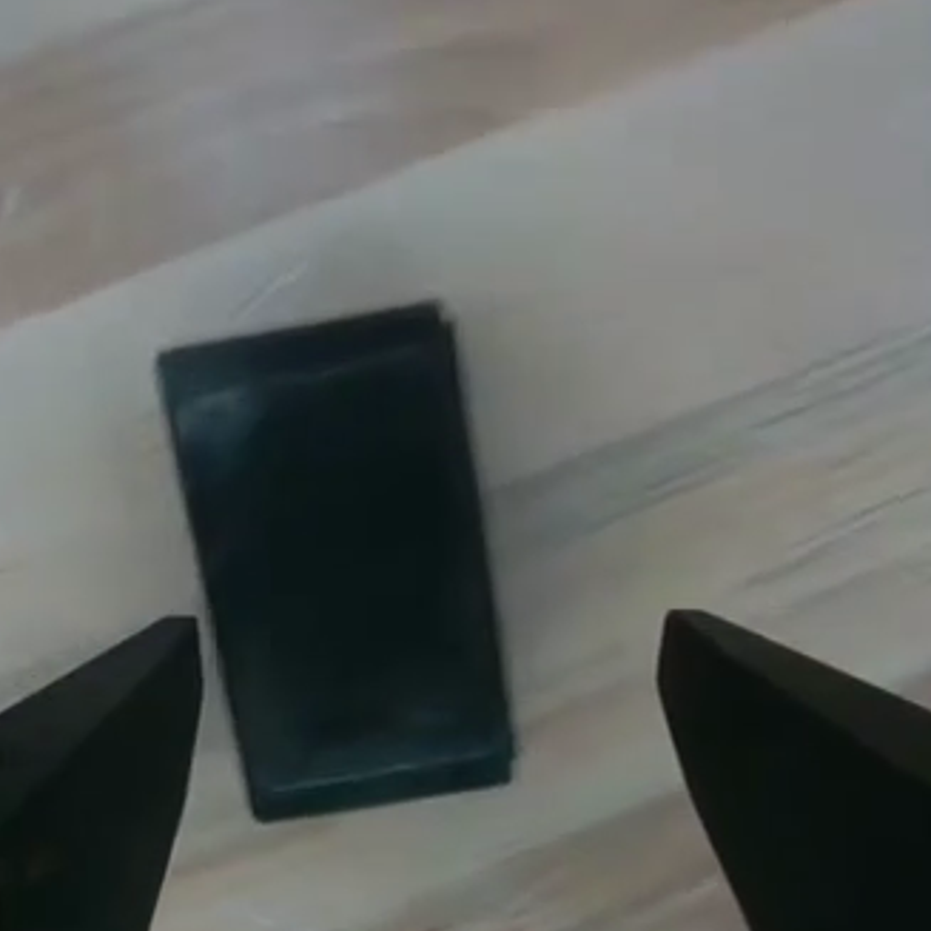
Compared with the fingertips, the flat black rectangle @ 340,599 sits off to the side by 1.2 centimetres left.
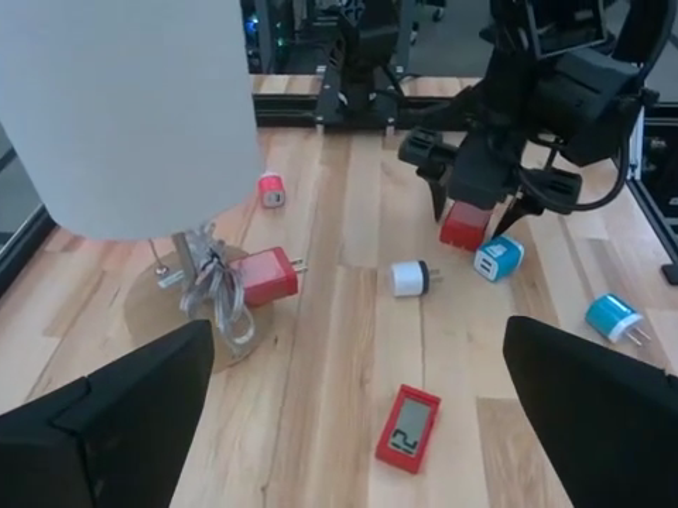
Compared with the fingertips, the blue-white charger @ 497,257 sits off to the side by 16.8 centimetres right.
